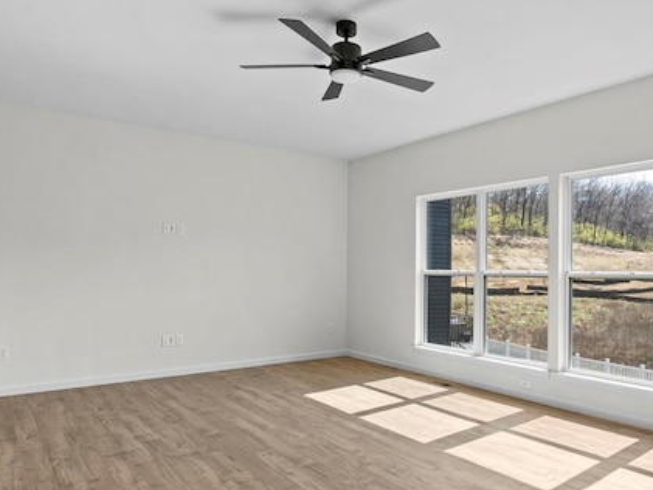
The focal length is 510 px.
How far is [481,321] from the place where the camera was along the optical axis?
5462 mm

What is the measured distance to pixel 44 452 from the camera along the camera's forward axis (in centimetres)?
367

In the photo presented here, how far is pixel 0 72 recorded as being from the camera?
14.9 feet

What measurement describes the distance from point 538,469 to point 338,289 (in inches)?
179

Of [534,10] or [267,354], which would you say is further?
[267,354]

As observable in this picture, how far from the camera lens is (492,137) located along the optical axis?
17.2 ft

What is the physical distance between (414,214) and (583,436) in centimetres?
337

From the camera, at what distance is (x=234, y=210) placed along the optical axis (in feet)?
21.7

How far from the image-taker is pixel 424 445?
3540 mm

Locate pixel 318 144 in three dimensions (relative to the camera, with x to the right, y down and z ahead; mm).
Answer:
(-72, -1257, 6635)

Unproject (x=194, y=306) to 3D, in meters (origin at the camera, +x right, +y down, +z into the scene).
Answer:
(-1.54, 0.74, 6.29)

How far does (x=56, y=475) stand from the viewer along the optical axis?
325cm

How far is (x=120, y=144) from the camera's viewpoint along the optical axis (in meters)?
5.94

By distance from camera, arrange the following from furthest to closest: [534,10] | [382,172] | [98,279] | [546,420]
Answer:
[382,172] → [98,279] → [546,420] → [534,10]

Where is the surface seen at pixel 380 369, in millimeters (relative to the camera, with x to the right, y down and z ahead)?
(688, 1563, 6258)

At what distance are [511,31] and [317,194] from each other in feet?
13.8

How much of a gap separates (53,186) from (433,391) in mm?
4402

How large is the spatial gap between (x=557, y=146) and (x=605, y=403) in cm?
234

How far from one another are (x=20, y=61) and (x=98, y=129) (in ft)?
5.17

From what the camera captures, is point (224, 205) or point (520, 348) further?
point (224, 205)

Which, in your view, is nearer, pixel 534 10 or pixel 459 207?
pixel 534 10

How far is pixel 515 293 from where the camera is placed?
201 inches

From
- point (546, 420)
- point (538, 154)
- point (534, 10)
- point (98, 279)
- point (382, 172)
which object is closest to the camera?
point (534, 10)
